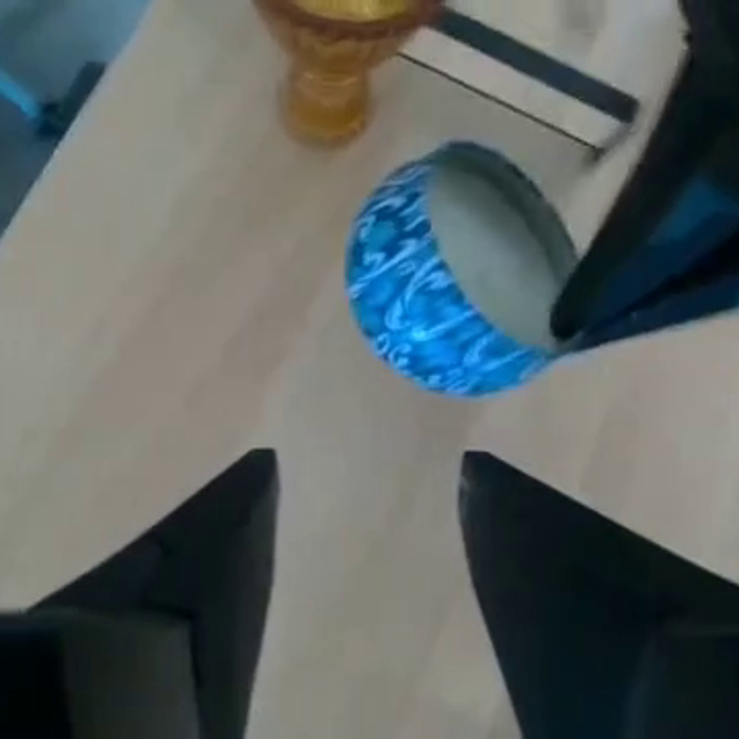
<question>With a tolerance of 2 centimeters, is the gripper pointed at the held holder at x=450, y=269?</question>
<answer>no</answer>
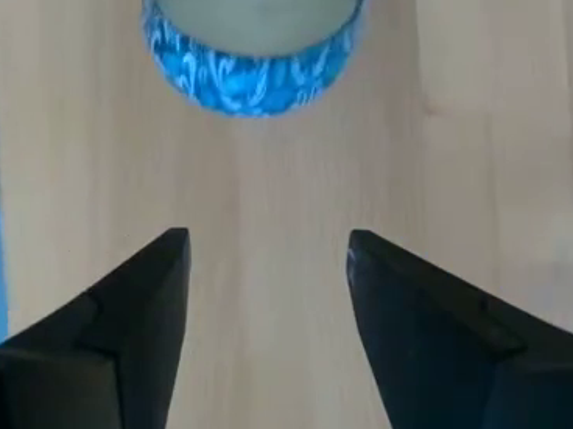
<question>With a tolerance of 3 centimeters, is the gripper pointed at the pinched holder at x=253, y=20?</question>
<answer>no</answer>
